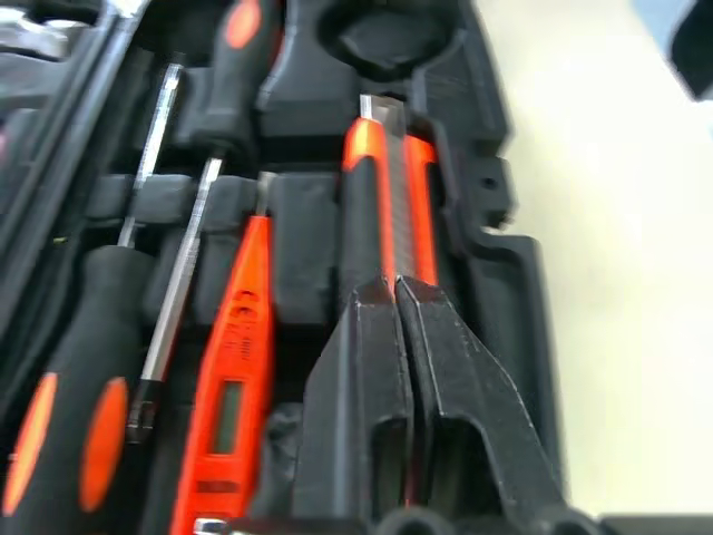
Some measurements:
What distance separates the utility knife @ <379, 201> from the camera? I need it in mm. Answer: 127 mm
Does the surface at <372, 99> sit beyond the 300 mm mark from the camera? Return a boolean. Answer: false
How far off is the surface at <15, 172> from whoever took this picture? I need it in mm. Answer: 142 mm
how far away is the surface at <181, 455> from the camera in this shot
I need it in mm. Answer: 112 mm
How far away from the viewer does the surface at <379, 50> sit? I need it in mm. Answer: 173 mm
